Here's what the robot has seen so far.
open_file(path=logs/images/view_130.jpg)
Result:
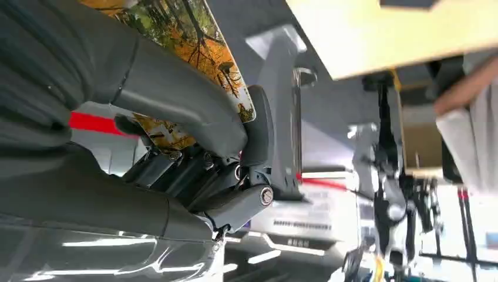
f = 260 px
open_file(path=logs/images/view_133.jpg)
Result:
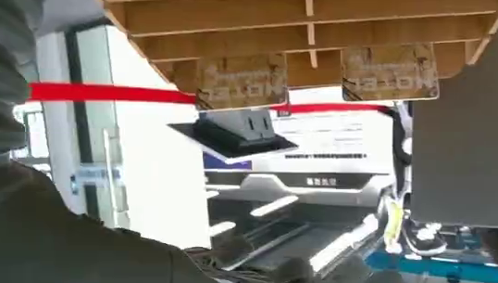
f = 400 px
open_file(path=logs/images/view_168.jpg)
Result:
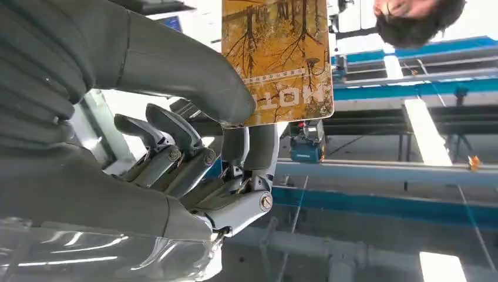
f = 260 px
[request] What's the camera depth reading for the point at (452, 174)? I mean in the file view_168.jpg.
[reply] The estimated depth of the point at (452, 174) from the camera is 1.96 metres.
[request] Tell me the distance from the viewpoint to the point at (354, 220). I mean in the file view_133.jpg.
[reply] The range from the camera to the point at (354, 220) is 6.13 metres.
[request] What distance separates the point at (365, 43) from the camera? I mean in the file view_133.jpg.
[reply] Looking through the camera, the point at (365, 43) is about 0.23 metres away.
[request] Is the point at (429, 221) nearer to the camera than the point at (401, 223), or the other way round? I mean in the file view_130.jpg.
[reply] The nearer to the camera, of the point at (401, 223) and the point at (429, 221), is the point at (401, 223).
